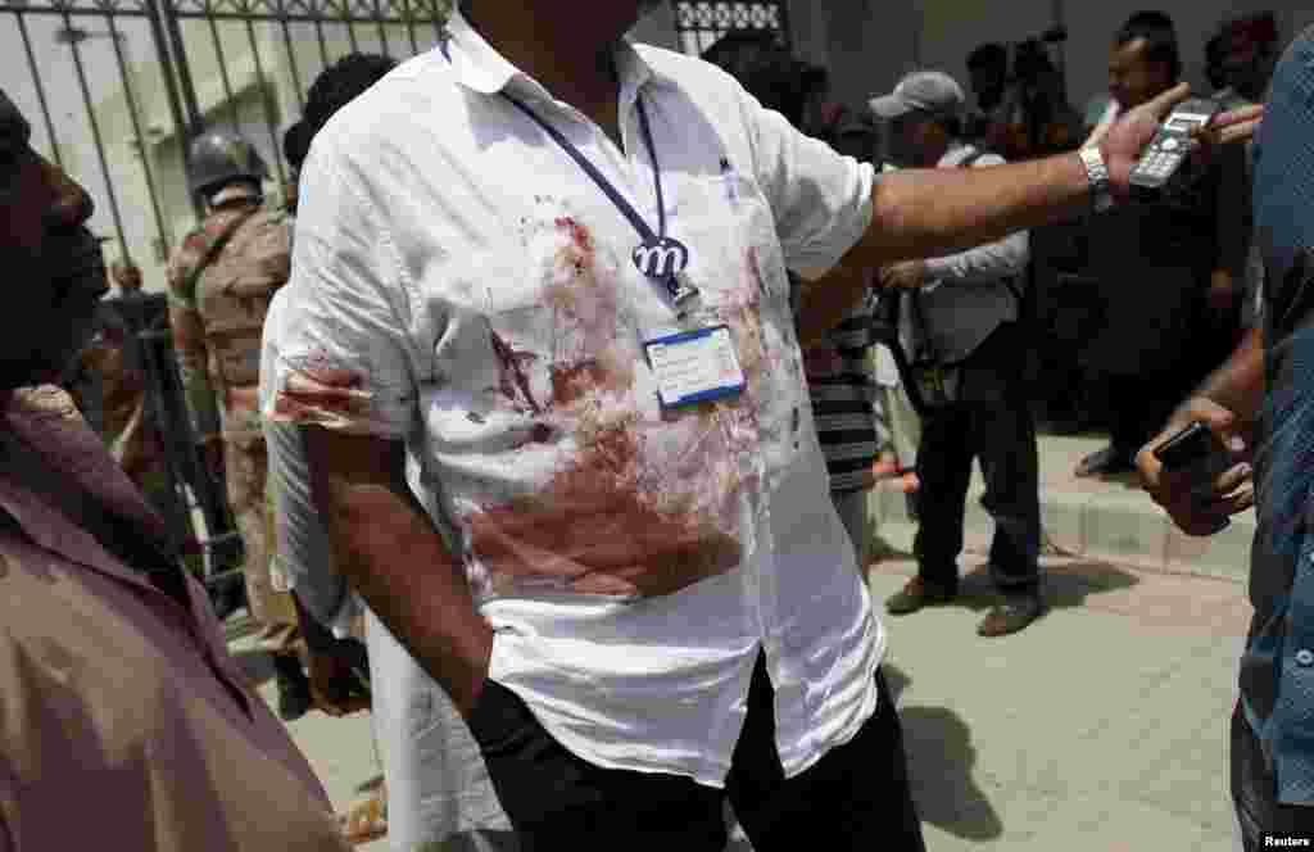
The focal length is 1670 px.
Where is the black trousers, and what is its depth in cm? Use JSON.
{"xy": [1000, 463], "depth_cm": 493.1}
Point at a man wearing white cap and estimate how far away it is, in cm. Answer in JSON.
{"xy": [966, 375], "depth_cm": 491.0}
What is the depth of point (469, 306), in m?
2.512
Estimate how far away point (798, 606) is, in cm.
265.6
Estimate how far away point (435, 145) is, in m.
2.543
